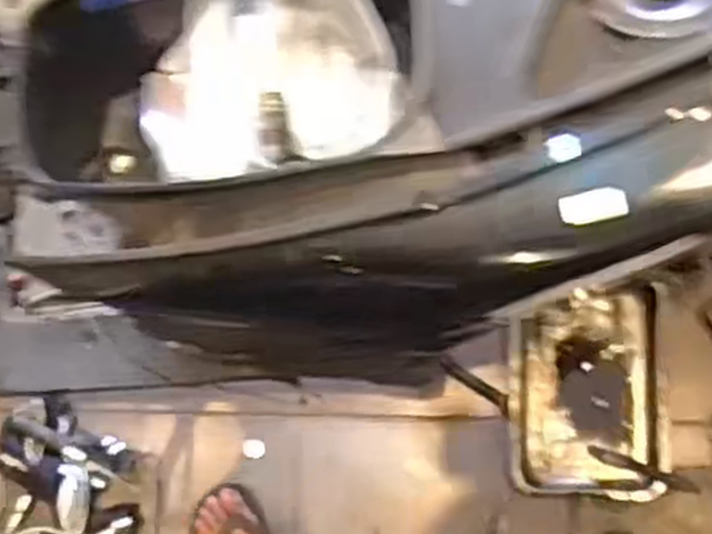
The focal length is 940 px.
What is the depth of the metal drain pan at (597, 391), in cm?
131.0
